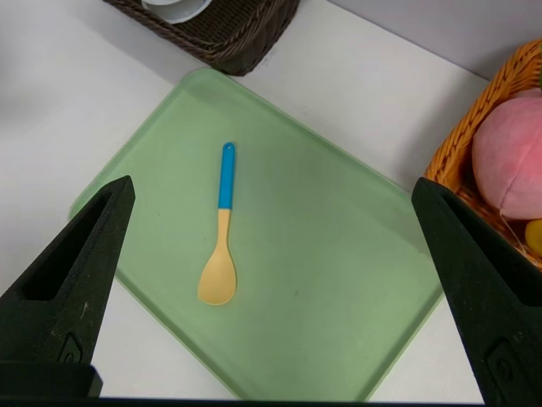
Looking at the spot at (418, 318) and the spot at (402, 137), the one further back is the spot at (402, 137).
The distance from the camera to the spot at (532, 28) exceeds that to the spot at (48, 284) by 0.27 m.
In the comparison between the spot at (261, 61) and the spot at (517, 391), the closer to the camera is the spot at (517, 391).
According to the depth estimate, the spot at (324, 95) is 0.44 m from the camera.
